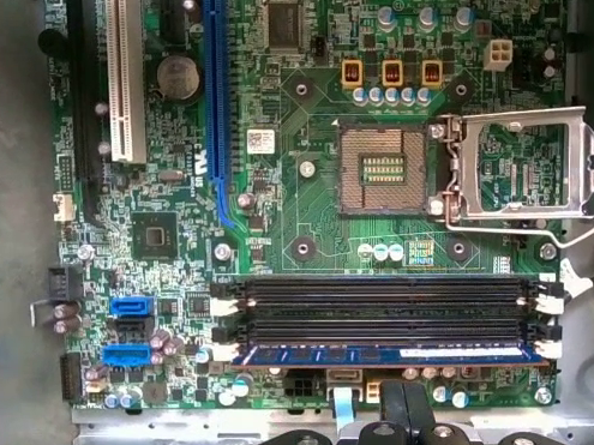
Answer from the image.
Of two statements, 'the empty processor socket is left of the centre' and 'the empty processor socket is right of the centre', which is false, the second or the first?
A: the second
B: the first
B
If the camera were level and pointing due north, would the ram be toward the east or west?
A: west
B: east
B
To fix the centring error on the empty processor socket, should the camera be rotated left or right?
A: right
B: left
A
